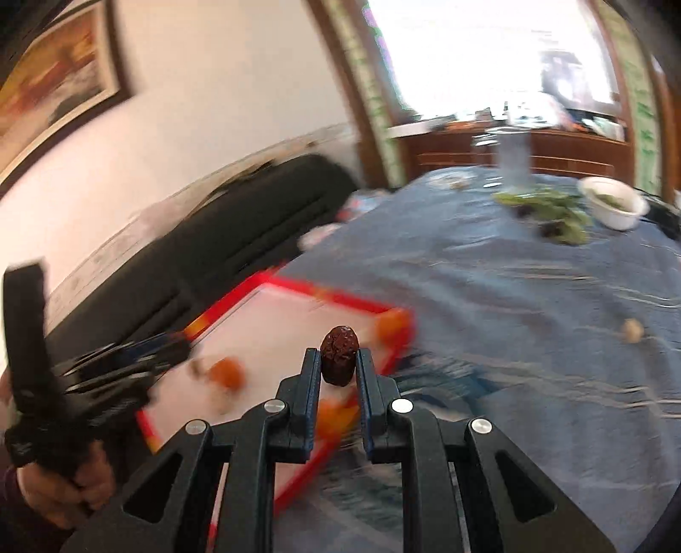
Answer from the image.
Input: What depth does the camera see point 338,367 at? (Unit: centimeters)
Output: Roughly 11.8 centimeters
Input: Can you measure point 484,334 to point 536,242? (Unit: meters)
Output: Roughly 0.197 meters
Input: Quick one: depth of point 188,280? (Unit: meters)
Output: Roughly 0.872 meters
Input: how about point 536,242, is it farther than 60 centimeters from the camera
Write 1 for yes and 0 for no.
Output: 0
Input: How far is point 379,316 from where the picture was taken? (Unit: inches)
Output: Roughly 9.5 inches
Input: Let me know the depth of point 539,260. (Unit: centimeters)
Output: Roughly 26.3 centimeters
